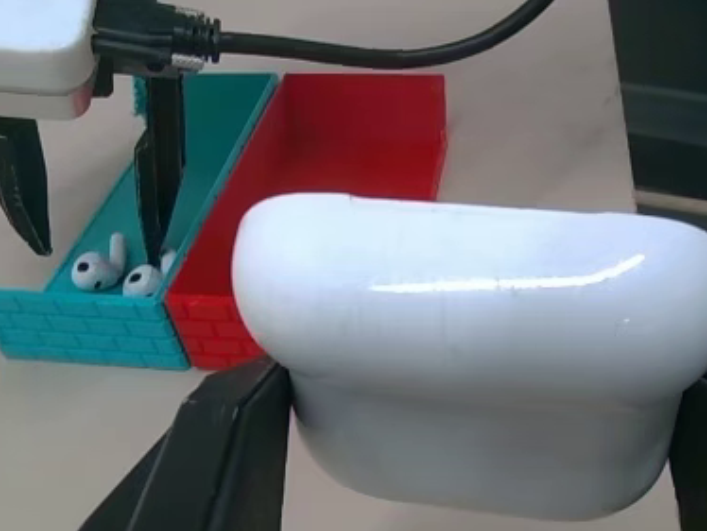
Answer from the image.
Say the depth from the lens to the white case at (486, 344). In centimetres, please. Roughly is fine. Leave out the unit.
8
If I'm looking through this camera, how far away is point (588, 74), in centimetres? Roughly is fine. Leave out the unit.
37
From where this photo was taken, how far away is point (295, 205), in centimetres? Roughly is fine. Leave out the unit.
9
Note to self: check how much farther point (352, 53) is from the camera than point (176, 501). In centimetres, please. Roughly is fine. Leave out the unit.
17
